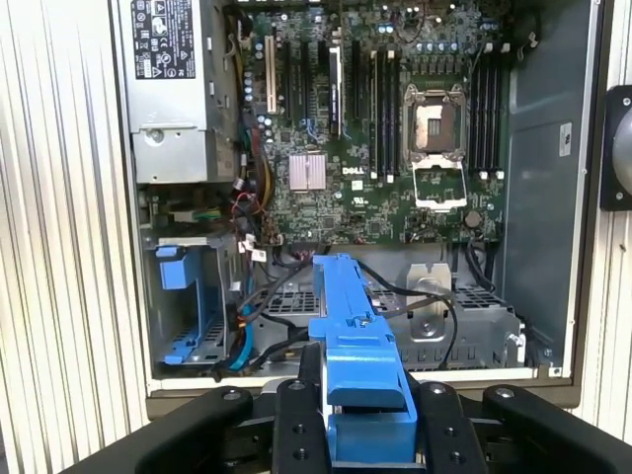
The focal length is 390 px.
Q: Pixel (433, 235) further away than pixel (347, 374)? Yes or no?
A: Yes.
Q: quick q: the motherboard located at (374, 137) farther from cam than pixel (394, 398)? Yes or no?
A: Yes.
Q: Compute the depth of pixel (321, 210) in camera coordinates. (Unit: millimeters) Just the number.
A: 501
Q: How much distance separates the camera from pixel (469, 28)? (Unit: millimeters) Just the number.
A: 466
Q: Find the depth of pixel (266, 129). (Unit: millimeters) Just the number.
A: 481
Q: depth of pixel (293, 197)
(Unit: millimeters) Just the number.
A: 498
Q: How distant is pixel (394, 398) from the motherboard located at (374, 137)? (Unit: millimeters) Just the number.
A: 423
